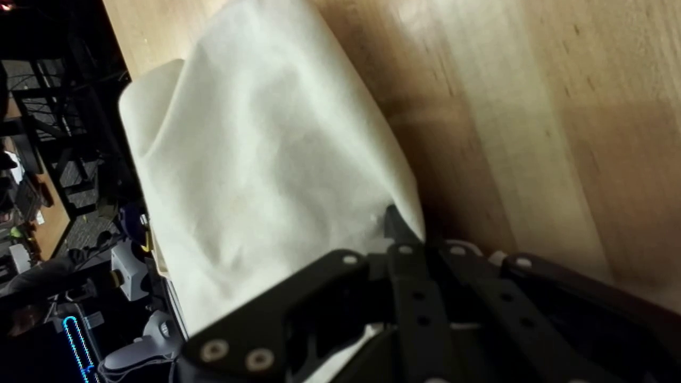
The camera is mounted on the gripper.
Find the distance between the point at [582, 42] and the camera. In inches, please. Round it.
5 inches
What's the distance from my viewpoint to the point at [41, 184]? In inches, please. Round it.
82 inches
Roughly how far is the point at [392, 122] from the point at [41, 184] in the actual scene? In inches, please. Round it.
99 inches
Quick one: the point at [392, 122] nearer the lens than the point at [589, 128]? (yes/no)
No
Depth to the point at [558, 261], please. In inches, please. Round it.
5 inches
what is distance of the point at [466, 65] to the camera
In inches, please. Round it.
6 inches
Taking depth into account, what's the distance between the point at [466, 65] and the point at [589, 128]? In inches, please. Round it.
2 inches
